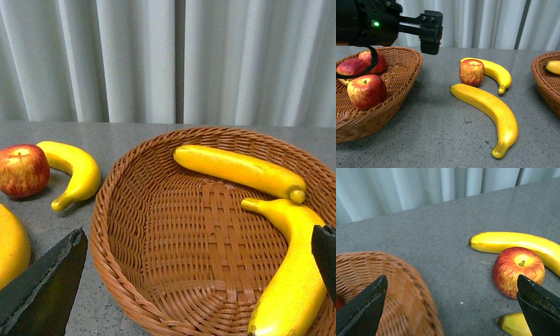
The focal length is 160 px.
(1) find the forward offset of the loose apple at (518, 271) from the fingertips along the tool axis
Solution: 0.083 m
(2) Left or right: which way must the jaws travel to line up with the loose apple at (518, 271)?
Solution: Right
